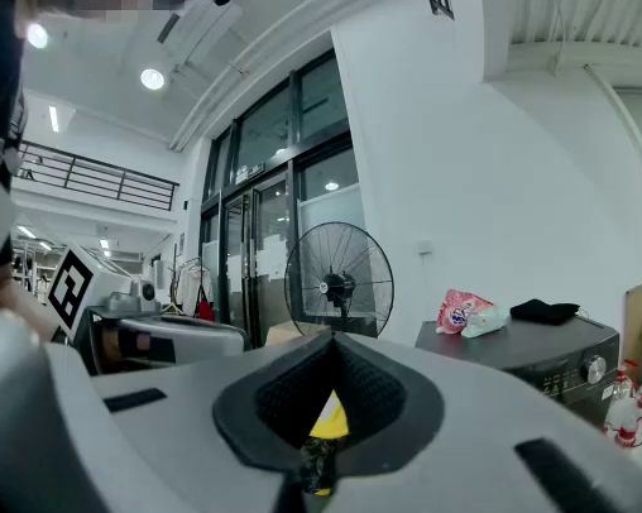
**Question:** How far is the surface at <348, 283> located from the surface at <228, 118> in feet?
**Answer:** 15.6 feet

**Question:** What's the as-the-crow-flies distance from the surface at <185, 197> to the surface at <218, 234> in feet?
**Answer:** 6.4 feet

**Question:** Need depth of the surface at <218, 234> from the camera. Answer in feet.
**Answer:** 10.6 feet

**Question:** Between the surface at <456, 334> and the surface at <297, 92>, what's the distance in feet?
**Answer:** 12.3 feet

**Question:** Which is the far one, the surface at <297, 92> or the surface at <185, 197>?
**Answer:** The surface at <185, 197>

**Question:** Find the distance between the surface at <348, 283> and the camera. Answer in feet.
**Answer:** 3.9 feet

